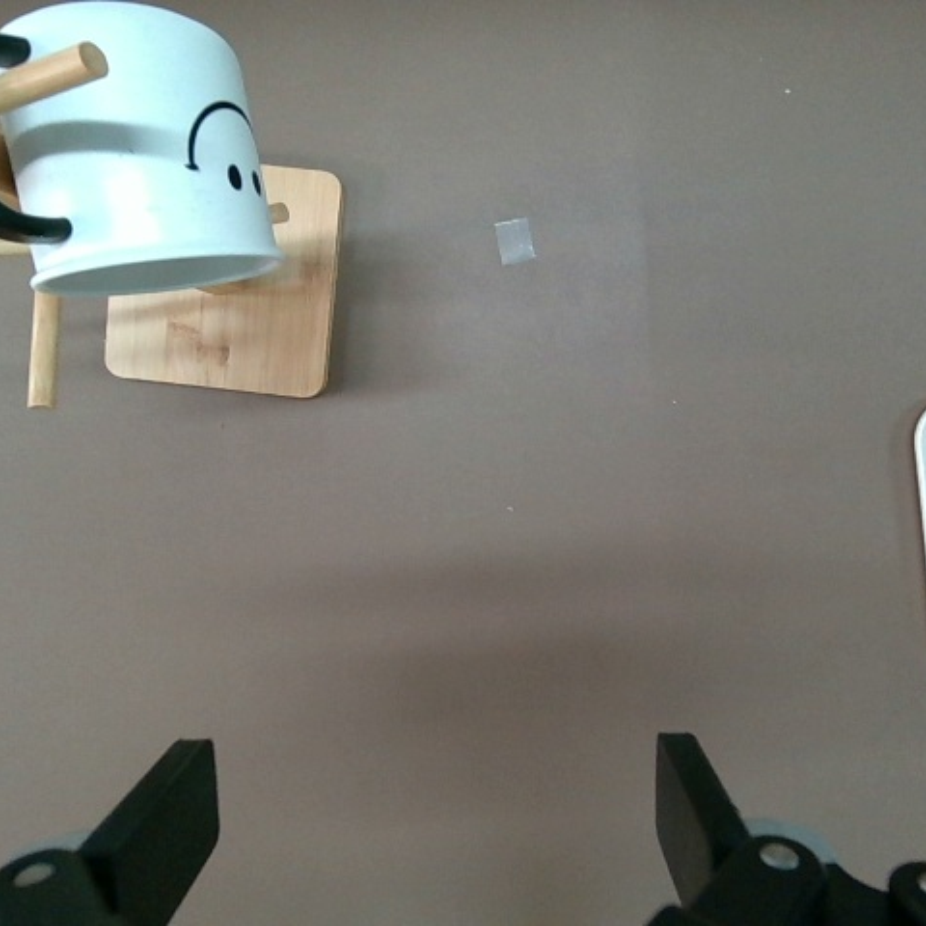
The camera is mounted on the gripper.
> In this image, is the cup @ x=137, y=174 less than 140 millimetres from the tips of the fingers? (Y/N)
N
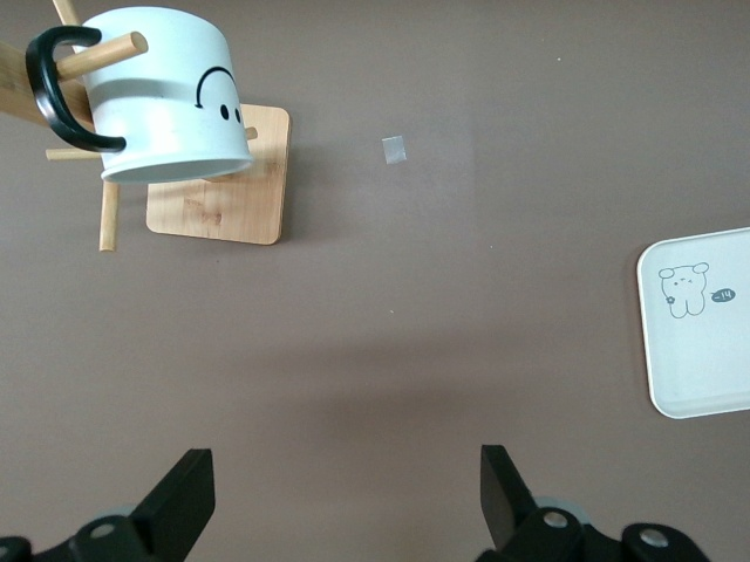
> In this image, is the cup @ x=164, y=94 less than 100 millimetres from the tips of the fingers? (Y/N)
N
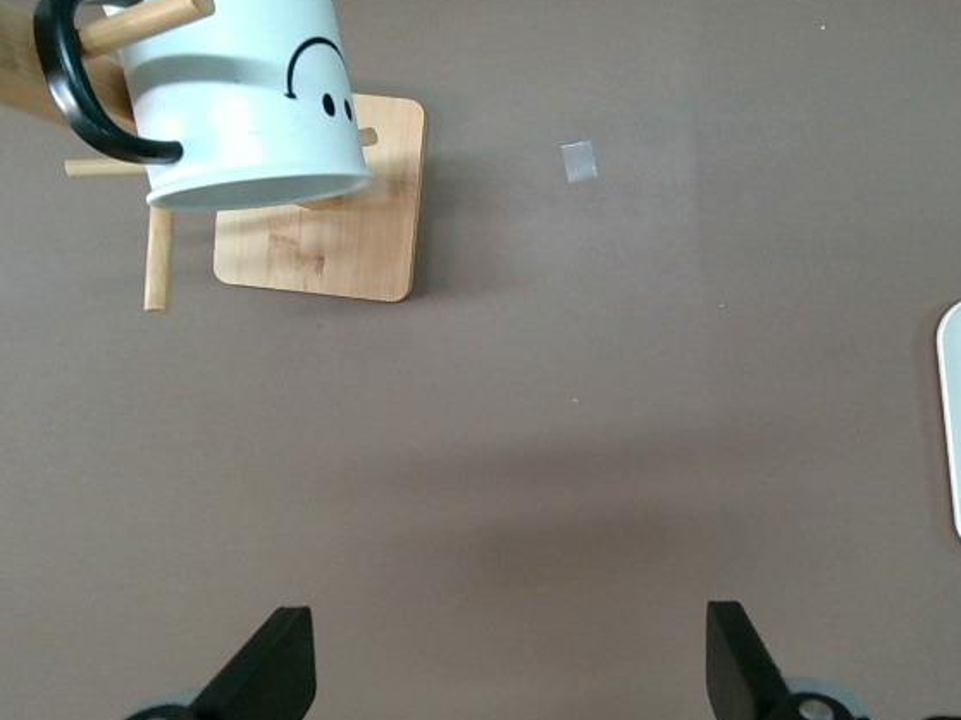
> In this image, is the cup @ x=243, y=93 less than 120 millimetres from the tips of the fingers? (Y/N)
N
